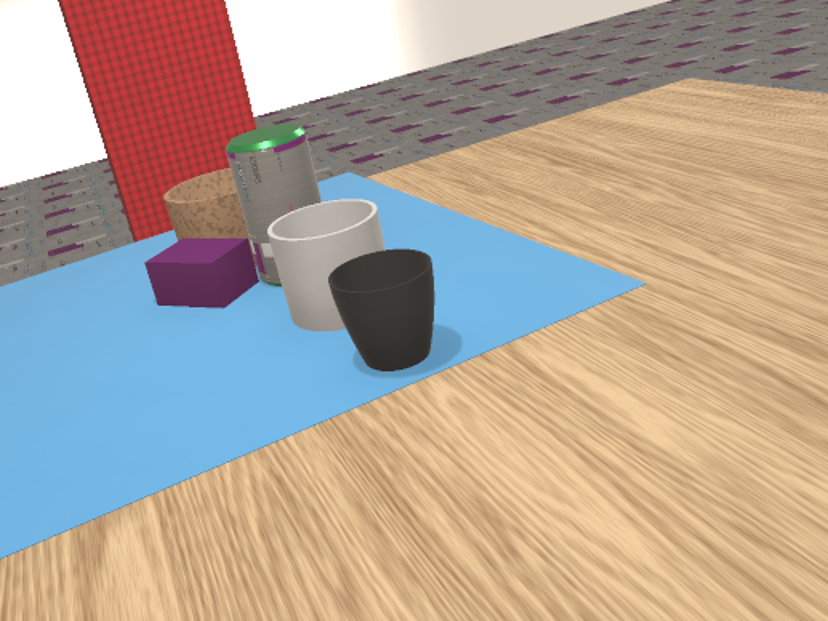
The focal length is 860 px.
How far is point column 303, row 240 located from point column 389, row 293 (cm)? About 10.1 cm.
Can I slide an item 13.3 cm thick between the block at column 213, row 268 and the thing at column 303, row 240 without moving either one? No.
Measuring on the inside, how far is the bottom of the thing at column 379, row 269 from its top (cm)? About 5.3 cm.
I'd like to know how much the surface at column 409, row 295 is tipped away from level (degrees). About 85 deg.
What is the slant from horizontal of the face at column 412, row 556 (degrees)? About 0 deg.
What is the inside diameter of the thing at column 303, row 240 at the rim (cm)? About 7.4 cm.
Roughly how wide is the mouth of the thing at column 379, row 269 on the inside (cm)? About 6.3 cm.
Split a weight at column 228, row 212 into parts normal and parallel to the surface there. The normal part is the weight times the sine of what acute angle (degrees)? About 2 deg.
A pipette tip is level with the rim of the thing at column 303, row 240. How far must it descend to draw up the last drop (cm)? About 6.4 cm.
